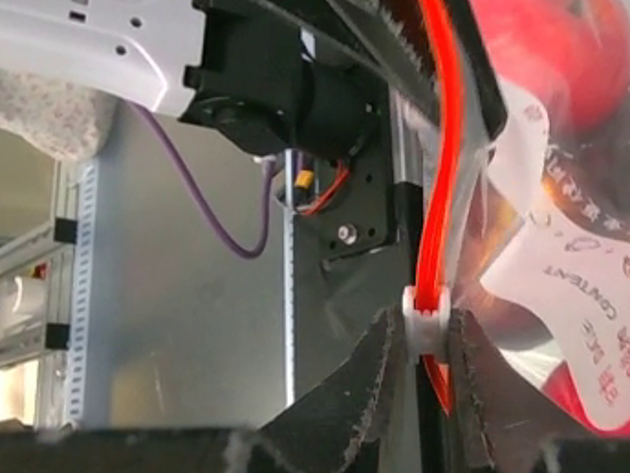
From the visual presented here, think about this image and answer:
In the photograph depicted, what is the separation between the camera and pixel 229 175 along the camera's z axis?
64.3 centimetres

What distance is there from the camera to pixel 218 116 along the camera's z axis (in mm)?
454

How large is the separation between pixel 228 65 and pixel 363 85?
116 millimetres

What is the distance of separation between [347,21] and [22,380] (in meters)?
0.790

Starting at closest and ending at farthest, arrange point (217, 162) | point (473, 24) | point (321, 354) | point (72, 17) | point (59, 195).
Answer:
point (473, 24) → point (72, 17) → point (321, 354) → point (217, 162) → point (59, 195)

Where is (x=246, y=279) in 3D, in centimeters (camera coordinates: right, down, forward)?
(-5.7, 3.4, 60.2)

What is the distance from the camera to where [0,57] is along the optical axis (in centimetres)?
41.3

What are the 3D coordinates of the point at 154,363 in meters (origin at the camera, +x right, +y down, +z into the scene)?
(-0.144, 0.114, 0.676)

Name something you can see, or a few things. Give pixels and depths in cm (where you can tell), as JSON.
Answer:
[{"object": "strip", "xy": [444, 101], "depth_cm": 16.5}, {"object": "white zip slider", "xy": [427, 321]}, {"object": "white label", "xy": [588, 285]}]

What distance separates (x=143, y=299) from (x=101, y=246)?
4.16 inches

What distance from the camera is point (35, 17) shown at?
1.321 feet

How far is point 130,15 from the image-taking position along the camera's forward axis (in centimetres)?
42.2

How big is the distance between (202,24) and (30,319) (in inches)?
21.31

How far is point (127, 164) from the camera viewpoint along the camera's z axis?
0.772 meters

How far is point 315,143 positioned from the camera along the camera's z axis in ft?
1.667

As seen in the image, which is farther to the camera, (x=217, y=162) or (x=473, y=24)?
(x=217, y=162)

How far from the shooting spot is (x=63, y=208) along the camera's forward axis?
86.3 centimetres

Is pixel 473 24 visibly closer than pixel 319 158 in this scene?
Yes
